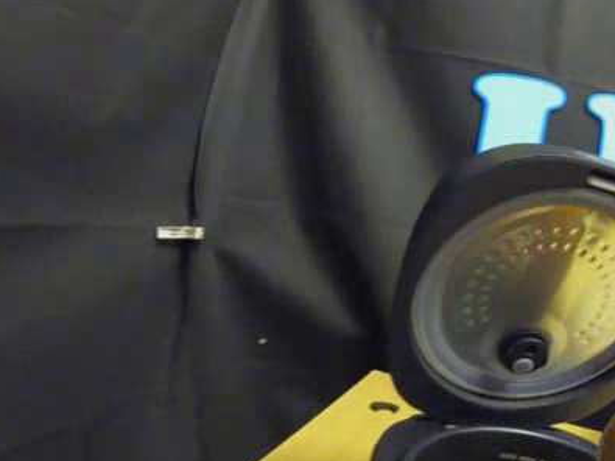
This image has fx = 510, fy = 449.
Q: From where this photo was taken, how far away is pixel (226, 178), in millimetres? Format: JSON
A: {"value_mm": 971}
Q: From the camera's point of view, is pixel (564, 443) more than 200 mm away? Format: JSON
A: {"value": true}
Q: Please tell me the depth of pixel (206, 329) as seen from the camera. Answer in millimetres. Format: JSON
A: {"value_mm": 959}
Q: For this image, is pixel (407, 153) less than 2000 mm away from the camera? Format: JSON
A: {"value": true}
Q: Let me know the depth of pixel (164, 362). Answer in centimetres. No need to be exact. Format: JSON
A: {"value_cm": 93}
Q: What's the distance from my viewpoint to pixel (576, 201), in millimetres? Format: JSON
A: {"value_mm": 293}
